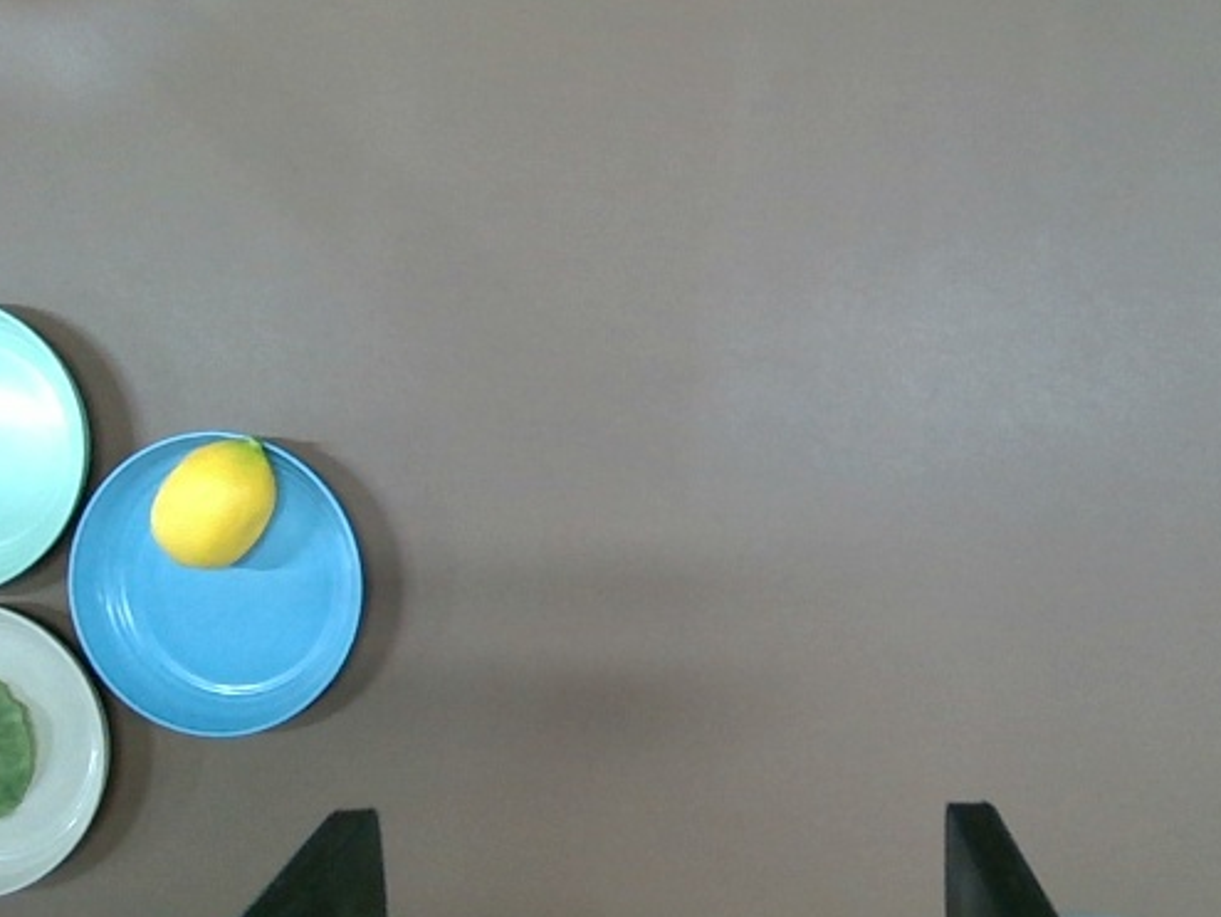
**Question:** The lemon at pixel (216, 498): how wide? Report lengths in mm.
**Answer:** Maybe 82 mm.

